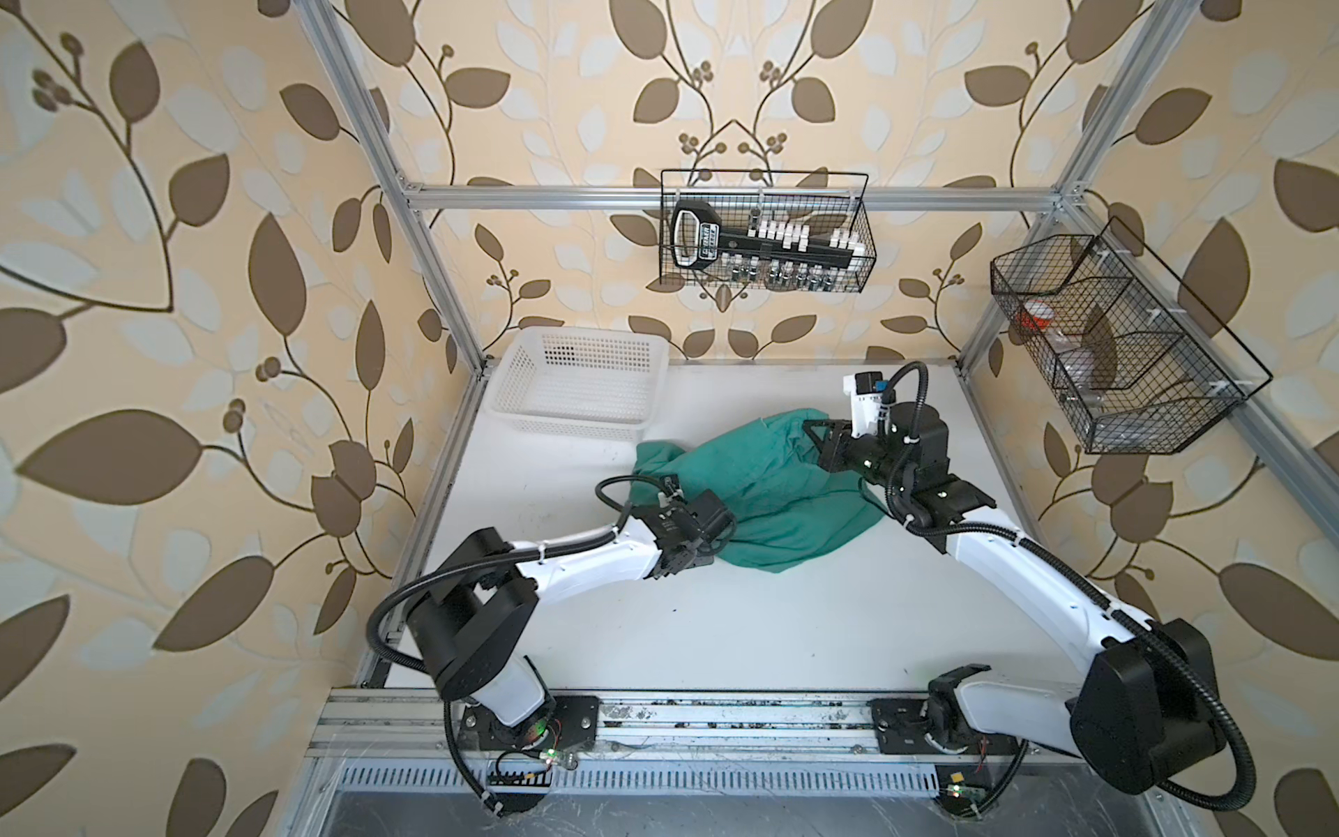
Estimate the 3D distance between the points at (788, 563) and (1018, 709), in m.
0.397
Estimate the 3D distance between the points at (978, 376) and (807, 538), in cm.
66.6
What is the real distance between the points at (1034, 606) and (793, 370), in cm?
78.6
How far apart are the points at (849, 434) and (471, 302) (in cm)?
87.3
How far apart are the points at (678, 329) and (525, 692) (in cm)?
80.5
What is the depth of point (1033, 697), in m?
0.535
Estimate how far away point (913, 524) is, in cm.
61.2
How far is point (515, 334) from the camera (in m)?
1.164
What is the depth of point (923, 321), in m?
1.174
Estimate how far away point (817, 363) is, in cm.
124.1
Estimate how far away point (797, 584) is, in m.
0.903
